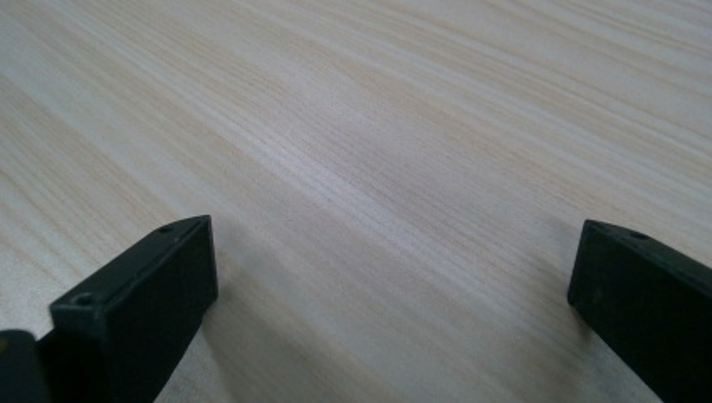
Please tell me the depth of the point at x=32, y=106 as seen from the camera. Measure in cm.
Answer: 12.6 centimeters
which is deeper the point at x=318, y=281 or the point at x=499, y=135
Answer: The point at x=499, y=135
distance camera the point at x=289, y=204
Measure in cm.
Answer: 10.9 centimeters
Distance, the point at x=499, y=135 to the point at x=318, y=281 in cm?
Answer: 7.6 centimeters
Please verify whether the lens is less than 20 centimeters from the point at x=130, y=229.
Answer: Yes
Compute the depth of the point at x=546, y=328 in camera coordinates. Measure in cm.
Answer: 9.3 centimeters
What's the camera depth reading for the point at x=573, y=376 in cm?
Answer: 8.8 centimeters
